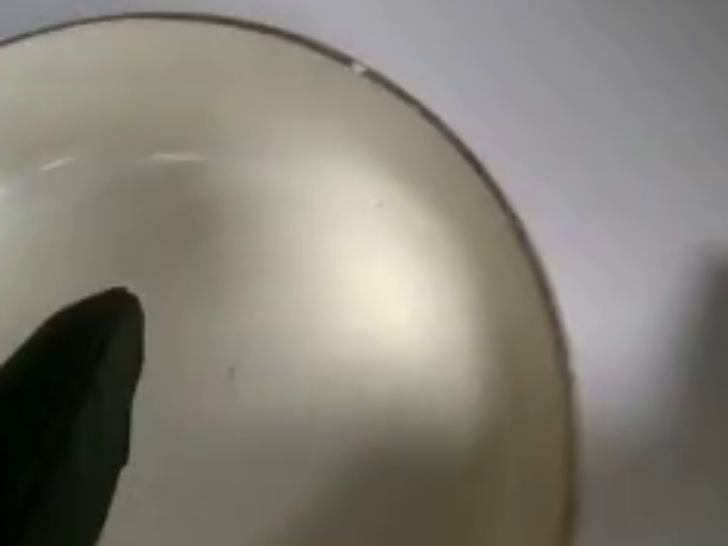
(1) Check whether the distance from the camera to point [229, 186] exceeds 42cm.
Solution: No
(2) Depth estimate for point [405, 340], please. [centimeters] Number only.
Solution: 19.5
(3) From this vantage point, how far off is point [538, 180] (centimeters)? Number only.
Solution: 20.3
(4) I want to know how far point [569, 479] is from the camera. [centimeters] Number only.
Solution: 17.2
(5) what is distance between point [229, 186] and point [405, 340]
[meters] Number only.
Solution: 0.047
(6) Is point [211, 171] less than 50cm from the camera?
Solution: Yes
